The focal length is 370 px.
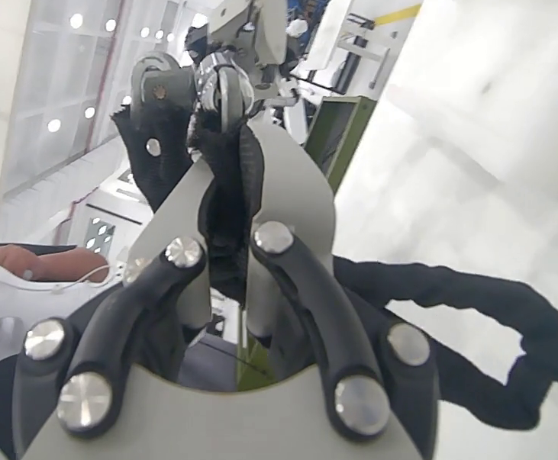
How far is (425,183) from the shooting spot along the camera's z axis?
0.408m

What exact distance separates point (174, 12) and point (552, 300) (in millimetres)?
5832

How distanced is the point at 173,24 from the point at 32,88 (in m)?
2.359

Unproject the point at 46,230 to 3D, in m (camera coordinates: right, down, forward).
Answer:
(-2.883, 0.054, 4.285)

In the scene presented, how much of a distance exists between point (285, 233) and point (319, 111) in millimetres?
855

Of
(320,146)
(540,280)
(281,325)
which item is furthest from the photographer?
(320,146)

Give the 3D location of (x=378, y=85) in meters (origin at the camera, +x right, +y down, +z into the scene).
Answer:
(0.697, -0.988, 2.487)

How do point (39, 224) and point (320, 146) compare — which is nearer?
point (320, 146)

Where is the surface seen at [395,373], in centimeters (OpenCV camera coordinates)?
(2.1, 2.6, 7.5)

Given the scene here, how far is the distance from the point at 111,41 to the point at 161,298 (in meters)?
5.746

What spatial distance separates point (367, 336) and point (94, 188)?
5.563m

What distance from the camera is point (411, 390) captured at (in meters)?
0.074

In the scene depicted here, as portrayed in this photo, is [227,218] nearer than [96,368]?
No

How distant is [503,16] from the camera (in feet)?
1.054

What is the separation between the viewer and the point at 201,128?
0.112m

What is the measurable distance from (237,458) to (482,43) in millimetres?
405

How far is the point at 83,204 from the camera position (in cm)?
487.5

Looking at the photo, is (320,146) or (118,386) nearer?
(118,386)

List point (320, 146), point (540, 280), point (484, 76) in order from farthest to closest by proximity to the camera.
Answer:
point (320, 146) → point (484, 76) → point (540, 280)

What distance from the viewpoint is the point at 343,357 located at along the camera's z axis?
0.071 metres

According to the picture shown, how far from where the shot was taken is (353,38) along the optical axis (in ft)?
8.807

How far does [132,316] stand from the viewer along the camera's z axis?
0.075 meters

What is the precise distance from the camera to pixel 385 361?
77 mm
